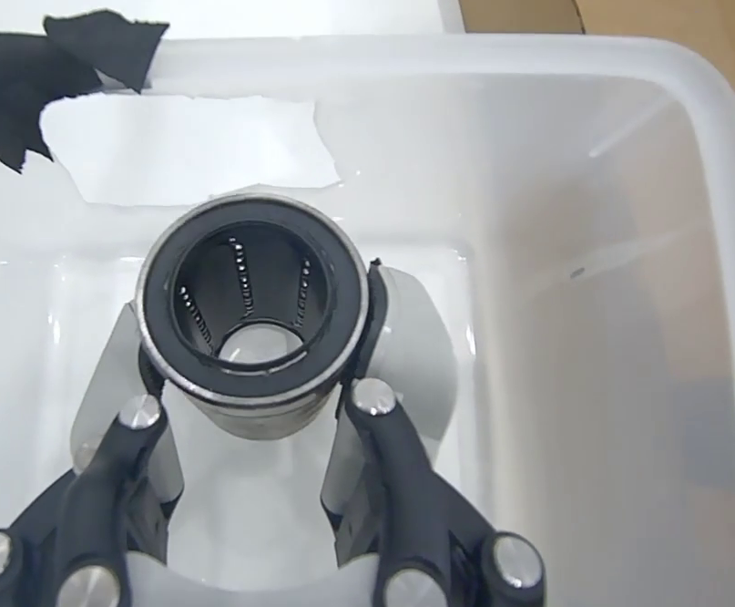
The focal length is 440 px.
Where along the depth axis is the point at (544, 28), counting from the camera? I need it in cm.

14.4 cm

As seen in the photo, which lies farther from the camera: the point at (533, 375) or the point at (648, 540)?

the point at (533, 375)

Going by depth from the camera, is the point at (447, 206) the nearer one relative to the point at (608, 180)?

no

